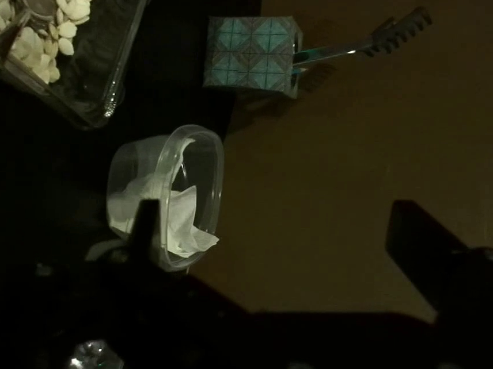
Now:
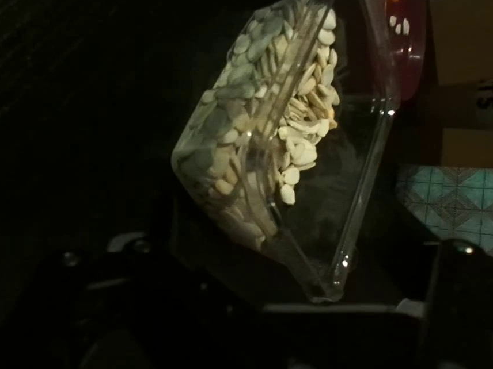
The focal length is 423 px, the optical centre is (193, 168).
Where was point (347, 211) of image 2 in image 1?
[115, 58]
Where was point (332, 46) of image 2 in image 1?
out of view
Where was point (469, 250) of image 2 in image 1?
on the gripper
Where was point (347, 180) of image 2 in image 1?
[117, 31]
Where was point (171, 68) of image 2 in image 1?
out of view
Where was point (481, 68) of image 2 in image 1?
out of view
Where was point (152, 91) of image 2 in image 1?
out of view
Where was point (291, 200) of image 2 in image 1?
[70, 52]
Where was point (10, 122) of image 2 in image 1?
out of view
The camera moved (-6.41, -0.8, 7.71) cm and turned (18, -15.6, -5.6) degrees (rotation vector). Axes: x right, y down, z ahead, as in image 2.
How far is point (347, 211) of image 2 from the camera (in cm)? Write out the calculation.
Same point in image 1: (115, 58)
Lens distortion: small
Corrected for the turn = (115, 58) rotated by (-18, 15.6, 5.6) degrees = (237, 193)
Disparity in x = 237 - 347 = -110 px
Pixels from centre = 237 - 193 = 44 px
Depth = (focal length * move right - pixels from centre * move ahead) / disparity = (423 * (-6.41) - 44 * 7.71) / (-110) = (-2711.43 - 339.24) / (-110) = -3050.67 / (-110) = 27.7 cm
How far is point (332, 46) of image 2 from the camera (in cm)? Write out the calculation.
Same point in image 1: out of view, so can't triangulate
Estimated depth ~ 29.3 cm
